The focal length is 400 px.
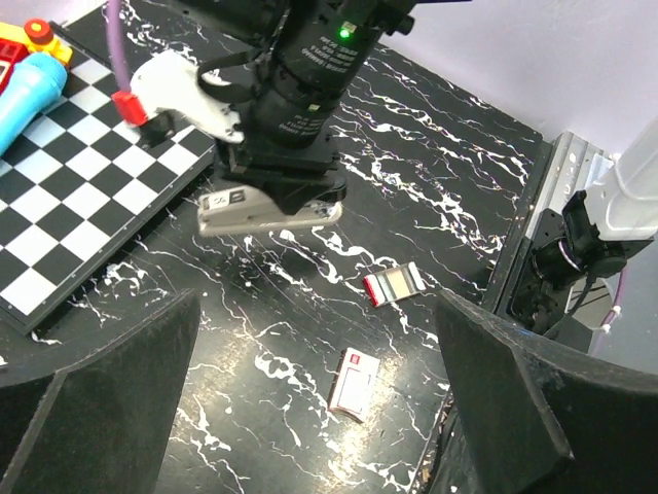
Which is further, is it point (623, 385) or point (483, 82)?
point (483, 82)

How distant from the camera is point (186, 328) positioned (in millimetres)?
136

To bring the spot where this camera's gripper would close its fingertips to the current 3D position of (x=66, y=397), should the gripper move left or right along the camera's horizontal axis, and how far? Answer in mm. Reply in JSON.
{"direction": "left", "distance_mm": 44}

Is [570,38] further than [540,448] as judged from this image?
Yes

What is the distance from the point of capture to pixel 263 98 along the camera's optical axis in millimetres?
274

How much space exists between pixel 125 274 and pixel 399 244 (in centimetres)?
33.1

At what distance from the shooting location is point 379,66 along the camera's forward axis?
0.678m

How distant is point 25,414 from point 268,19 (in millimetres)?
224

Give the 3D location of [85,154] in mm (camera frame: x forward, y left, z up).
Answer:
(471, 278, 113)

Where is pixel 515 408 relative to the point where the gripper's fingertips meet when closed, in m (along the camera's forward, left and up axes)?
(-0.060, -0.045, -0.017)

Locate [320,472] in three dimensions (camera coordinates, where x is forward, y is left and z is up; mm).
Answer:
(393, 1, -218)

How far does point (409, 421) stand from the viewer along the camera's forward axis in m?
0.431

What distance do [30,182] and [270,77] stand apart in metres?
0.344

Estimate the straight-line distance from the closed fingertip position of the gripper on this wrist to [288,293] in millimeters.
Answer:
323

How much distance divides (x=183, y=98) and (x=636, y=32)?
0.630m

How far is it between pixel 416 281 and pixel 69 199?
16.29 inches

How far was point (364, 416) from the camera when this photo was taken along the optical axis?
1.358ft

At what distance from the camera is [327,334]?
45.6 centimetres

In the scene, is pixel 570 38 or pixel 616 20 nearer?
pixel 616 20

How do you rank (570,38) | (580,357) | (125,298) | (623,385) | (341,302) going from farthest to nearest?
1. (570,38)
2. (341,302)
3. (125,298)
4. (580,357)
5. (623,385)

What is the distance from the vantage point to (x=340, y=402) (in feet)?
1.361

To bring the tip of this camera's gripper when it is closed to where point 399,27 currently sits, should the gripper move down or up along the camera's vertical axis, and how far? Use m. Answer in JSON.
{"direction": "up", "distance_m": 0.141}

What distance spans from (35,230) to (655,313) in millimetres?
798

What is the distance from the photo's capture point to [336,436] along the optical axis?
411mm

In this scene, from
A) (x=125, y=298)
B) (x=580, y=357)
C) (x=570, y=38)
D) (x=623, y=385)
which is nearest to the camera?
(x=623, y=385)

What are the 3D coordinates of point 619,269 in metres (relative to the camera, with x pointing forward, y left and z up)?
(0.462, -0.346, -0.022)

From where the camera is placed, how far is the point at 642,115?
624 millimetres
